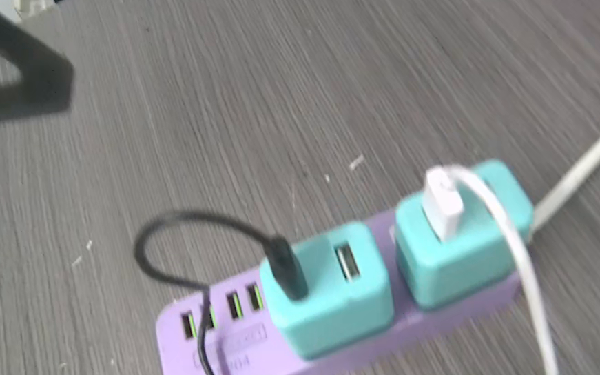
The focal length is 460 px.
Can you tell how far the spot at pixel (317,182) is from the camera (centimeters)? 25.7 centimeters
distance camera the spot at pixel (344,361)
Measure in centimeters. 18.5 centimeters
Report the depth value at the spot at pixel (368,330). Measure in centimeters. 16.3 centimeters
Does the spot at pixel (182,369) or the spot at pixel (523,260) sit farther from the camera? the spot at pixel (182,369)
Could you estimate how far the spot at pixel (339,279) is from the camera (centimeters)? 14.4 centimeters
The spot at pixel (422,158) — depth (centimeters)? 24.8 centimeters
Estimate the true distance between the spot at pixel (182,369) and the spot at pixel (523,260). Measure in centimeters. 13.7 centimeters
